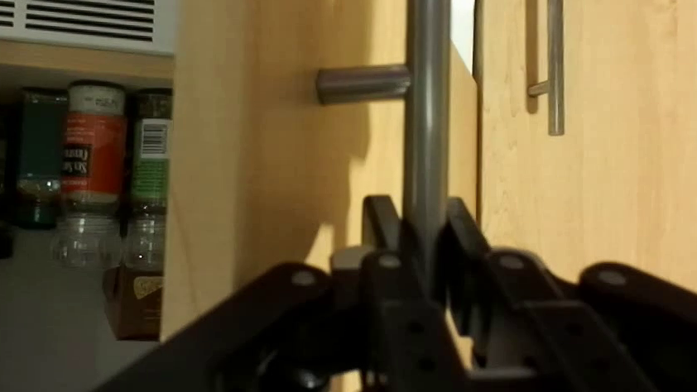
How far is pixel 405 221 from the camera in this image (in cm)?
15.4

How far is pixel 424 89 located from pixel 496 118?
0.342 m

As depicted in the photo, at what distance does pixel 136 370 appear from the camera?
0.304ft

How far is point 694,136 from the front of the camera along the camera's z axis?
1.810ft

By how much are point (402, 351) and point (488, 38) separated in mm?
436

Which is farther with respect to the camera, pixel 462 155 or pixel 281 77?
pixel 462 155

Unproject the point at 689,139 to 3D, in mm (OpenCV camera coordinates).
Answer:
(296, -50, 549)

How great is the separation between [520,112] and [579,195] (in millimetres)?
85

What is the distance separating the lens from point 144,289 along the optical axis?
0.516 m

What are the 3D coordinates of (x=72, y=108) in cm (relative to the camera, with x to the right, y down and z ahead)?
(-20.0, -6.3, 42.6)

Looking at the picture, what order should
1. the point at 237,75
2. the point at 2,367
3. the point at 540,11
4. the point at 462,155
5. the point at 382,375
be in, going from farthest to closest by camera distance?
the point at 2,367, the point at 540,11, the point at 462,155, the point at 237,75, the point at 382,375

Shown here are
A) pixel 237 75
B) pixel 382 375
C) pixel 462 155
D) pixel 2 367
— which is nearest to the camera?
pixel 382 375

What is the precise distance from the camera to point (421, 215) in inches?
6.14

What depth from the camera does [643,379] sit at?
3.53 inches

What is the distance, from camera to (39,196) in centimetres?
44.8

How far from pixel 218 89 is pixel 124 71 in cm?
30.6

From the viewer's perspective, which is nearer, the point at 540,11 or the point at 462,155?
the point at 462,155

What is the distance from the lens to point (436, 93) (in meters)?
0.162

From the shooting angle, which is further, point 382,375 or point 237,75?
point 237,75

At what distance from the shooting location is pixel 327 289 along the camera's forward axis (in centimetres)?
11.8

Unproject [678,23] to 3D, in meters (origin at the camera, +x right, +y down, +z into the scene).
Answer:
(0.291, -0.153, 0.553)

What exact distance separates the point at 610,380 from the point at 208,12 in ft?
0.365

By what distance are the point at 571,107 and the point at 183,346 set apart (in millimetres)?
473
